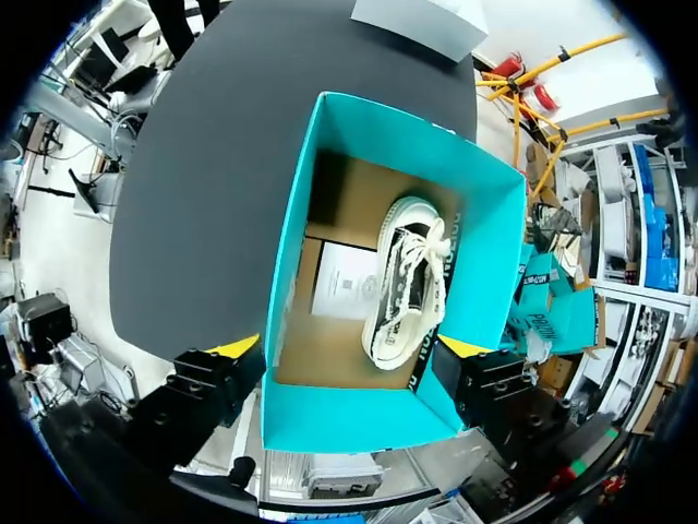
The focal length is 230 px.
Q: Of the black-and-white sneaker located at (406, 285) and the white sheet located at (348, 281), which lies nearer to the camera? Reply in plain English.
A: The black-and-white sneaker.
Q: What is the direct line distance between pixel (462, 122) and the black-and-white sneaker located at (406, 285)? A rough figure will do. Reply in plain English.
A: They're about 39 cm apart.
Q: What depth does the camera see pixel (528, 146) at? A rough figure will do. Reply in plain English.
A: Around 135 cm.
